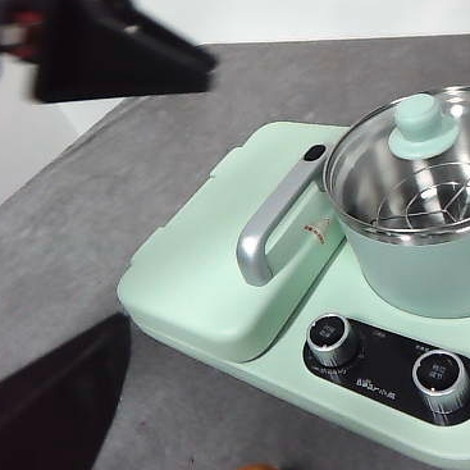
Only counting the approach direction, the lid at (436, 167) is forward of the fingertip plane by 0.28 m.
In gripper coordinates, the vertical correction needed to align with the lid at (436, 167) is 0.06 m down.
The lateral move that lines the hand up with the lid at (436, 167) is 0.09 m to the right.
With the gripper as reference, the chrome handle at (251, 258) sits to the left.
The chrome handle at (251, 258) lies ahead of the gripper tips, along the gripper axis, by 0.29 m.
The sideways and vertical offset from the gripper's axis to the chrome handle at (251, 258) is 0.04 m to the left and 0.13 m down.
